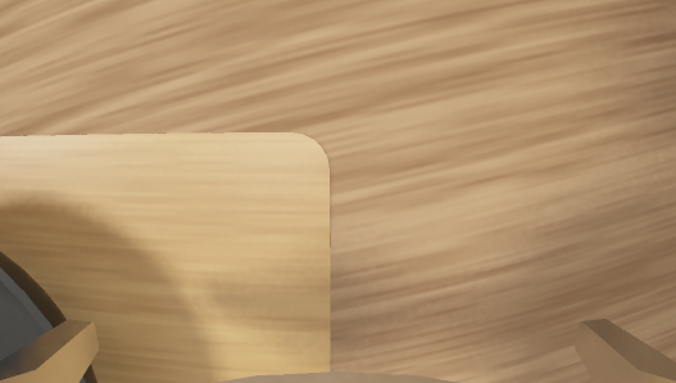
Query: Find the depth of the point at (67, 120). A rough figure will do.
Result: 5 inches, roughly.
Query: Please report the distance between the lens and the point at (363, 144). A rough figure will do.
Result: Close to 5 inches.
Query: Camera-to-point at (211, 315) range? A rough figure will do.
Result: Roughly 5 inches from the viewpoint.
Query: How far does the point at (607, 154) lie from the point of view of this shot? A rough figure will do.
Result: 5 inches.
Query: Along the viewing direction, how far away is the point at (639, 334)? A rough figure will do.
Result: Maybe 5 inches.
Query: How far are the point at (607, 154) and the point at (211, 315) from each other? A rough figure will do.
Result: Looks like 4 inches.
